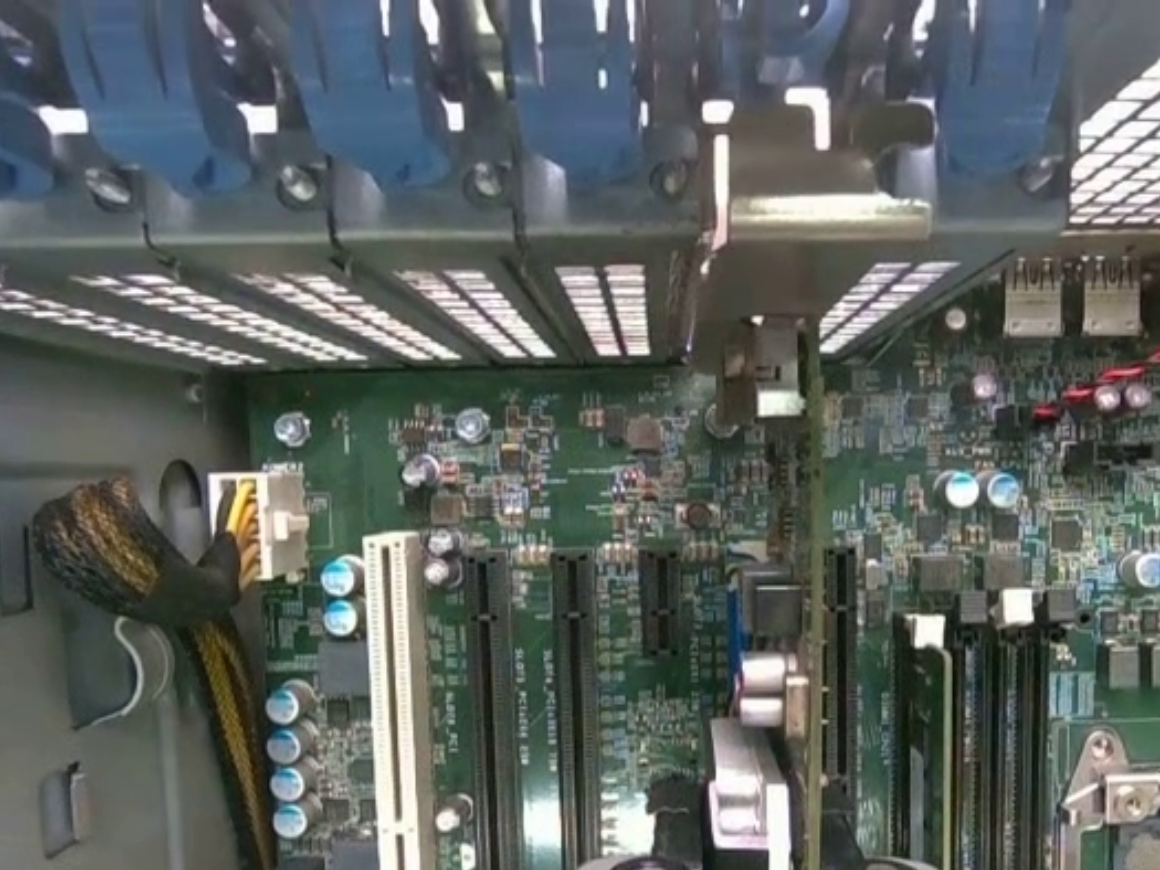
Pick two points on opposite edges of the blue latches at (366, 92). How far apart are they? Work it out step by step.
Real size ≈ 1.2 cm
Edge pixels: (306, 106), (431, 77)
Apparent size = √((431 - 306)² + (106 - 77)²) = 128 px
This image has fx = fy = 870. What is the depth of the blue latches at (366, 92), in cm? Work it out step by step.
Distance from the camera = focal length · real size / apparent size = 870 · 1.2 / 128 = 8.2 cm
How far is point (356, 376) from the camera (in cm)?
20.2
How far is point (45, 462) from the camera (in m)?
0.145
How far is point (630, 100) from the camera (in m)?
0.084
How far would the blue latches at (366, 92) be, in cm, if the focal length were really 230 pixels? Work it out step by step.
Distance from the camera = focal length · real size / apparent size = 230 · 1.2 / 128 = 2.2 cm
